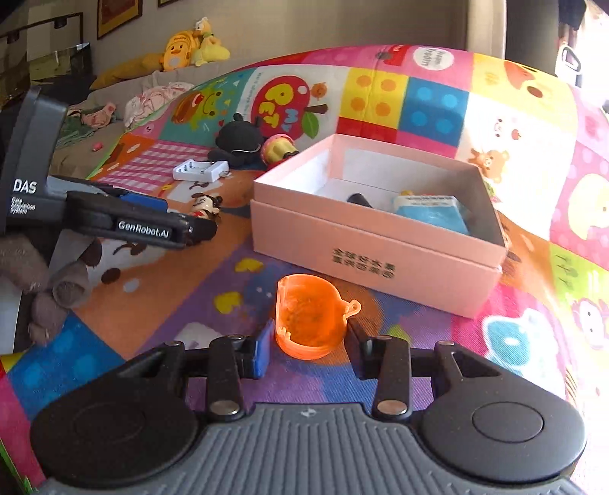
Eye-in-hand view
Q: Is the spot at (271, 263) further back in the scene than the spot at (489, 388)? Answer yes or no.
A: Yes
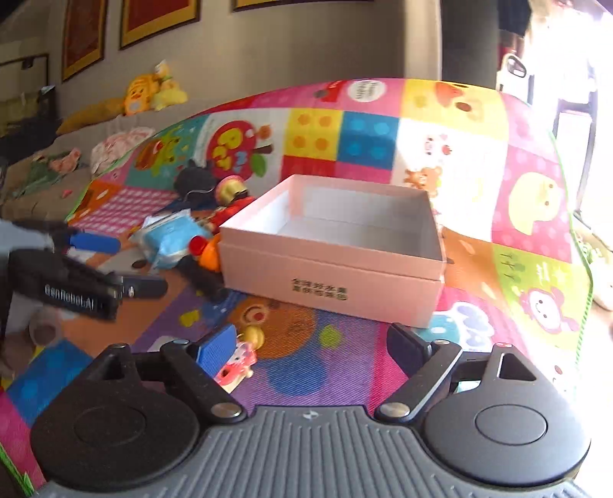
Q: Is the spot at (278, 41) further back in the scene than the spot at (128, 97)? Answer yes or no.
A: No
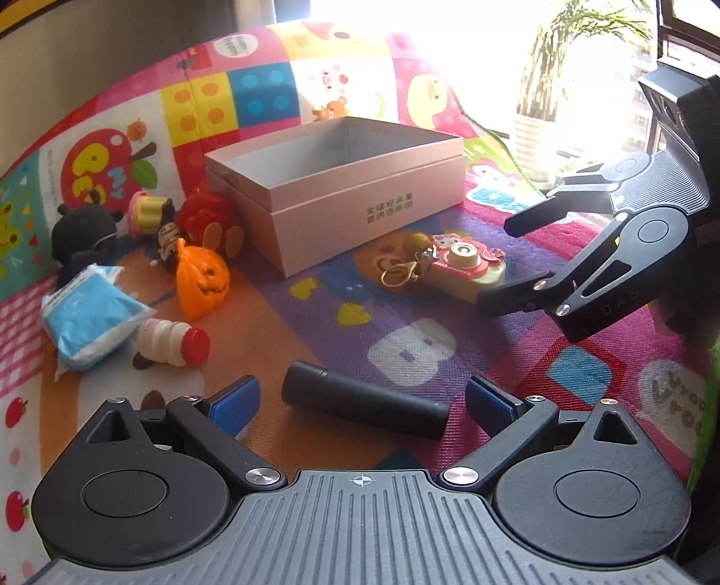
Q: Is the spot at (280, 410) further back in the scene than the spot at (147, 69)? Answer yes or no.
A: No
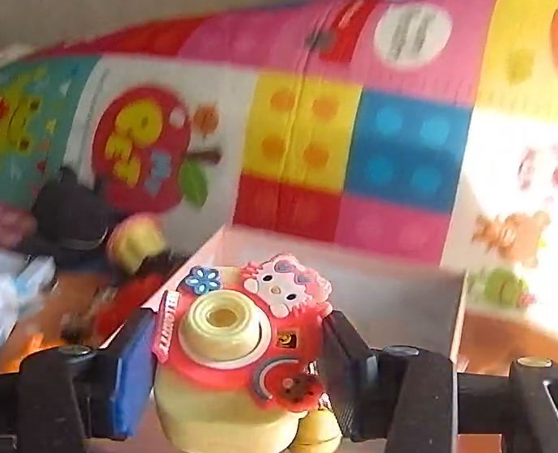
Q: Is the spot at (5, 72) further back in the scene than the spot at (283, 15)? Answer yes or no.
A: Yes
